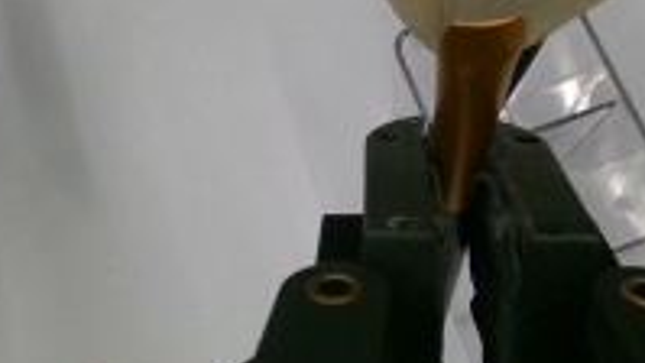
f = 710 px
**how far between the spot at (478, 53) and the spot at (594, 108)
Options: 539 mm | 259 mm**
259 mm

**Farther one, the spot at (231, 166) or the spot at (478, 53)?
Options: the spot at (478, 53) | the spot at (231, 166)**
the spot at (231, 166)

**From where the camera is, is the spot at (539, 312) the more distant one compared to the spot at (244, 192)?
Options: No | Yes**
No

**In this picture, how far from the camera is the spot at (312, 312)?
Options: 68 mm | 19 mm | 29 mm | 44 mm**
68 mm

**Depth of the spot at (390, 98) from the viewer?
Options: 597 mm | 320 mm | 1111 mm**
320 mm

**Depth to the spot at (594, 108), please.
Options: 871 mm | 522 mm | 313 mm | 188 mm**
313 mm

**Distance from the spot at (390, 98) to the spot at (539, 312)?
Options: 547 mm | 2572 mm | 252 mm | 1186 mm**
252 mm

